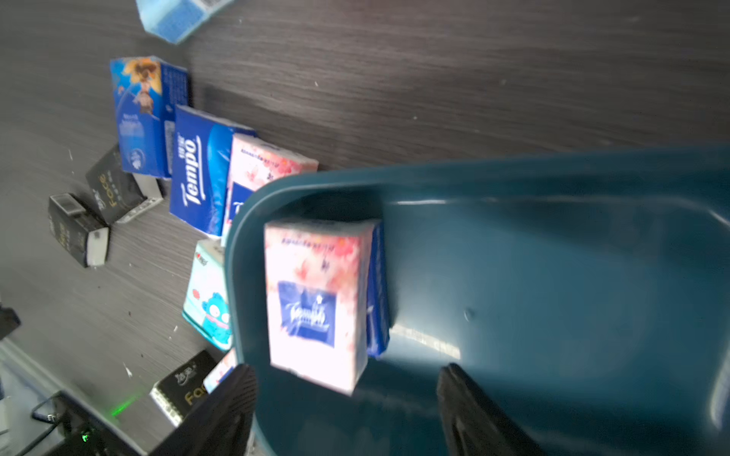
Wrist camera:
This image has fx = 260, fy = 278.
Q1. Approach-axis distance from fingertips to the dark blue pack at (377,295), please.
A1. 5.4cm.

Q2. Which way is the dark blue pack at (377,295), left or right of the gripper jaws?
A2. Right.

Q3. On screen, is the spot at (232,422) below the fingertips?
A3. Yes.

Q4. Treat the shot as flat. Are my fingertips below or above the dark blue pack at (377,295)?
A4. Below.

